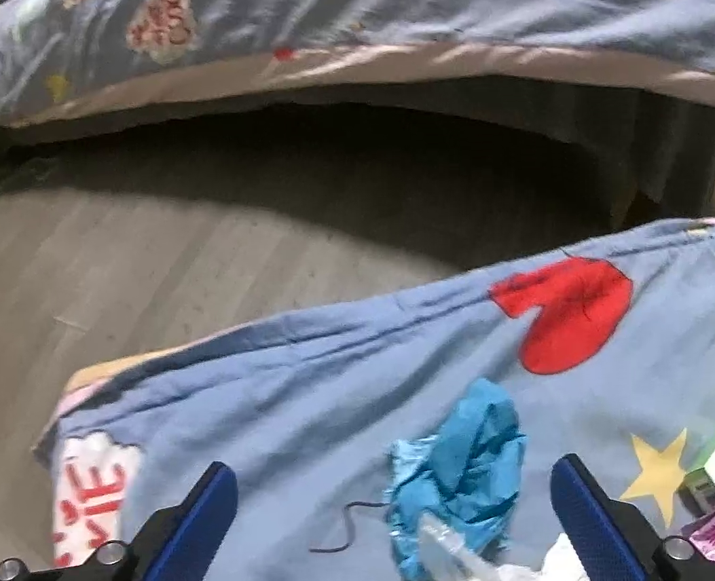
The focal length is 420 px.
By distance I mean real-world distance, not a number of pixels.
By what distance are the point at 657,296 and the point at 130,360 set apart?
303mm

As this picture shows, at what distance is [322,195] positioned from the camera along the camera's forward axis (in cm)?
64.7

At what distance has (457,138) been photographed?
0.725m

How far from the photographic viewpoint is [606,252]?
0.713 ft

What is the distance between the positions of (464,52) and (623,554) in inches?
17.26

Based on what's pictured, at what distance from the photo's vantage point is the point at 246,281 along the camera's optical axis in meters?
0.554

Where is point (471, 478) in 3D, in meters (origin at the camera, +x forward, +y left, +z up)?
(0.133, -0.040, -0.066)

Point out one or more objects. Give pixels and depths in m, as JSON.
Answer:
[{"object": "grey floor", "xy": [123, 263], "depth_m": 0.614}, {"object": "crumpled blue glove", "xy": [463, 473], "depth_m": 0.133}, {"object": "blue cartoon-print cloth", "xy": [327, 419], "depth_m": 0.175}, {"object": "large bed", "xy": [368, 5], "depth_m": 0.405}]

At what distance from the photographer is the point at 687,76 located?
0.798 ft

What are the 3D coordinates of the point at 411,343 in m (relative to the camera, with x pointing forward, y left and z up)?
(0.191, -0.025, -0.024)

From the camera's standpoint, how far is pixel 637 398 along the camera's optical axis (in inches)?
6.80

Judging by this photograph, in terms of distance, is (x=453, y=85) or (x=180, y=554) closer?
(x=180, y=554)

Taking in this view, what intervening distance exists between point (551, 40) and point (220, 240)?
0.510 meters

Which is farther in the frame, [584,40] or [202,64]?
[202,64]

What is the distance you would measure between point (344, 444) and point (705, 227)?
0.307 metres

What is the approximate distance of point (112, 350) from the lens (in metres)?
0.511

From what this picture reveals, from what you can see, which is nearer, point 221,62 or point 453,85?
point 453,85

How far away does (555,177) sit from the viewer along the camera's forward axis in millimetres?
643
